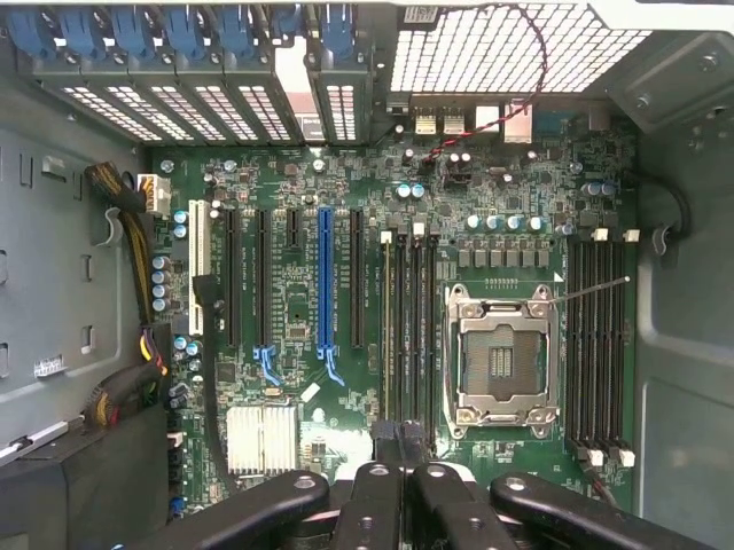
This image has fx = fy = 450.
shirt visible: No.
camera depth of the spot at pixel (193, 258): 29 centimetres.
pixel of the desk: No desk visible.
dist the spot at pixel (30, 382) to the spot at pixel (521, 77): 29 centimetres.
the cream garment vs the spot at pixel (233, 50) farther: Not in the image.
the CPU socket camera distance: 30 centimetres.
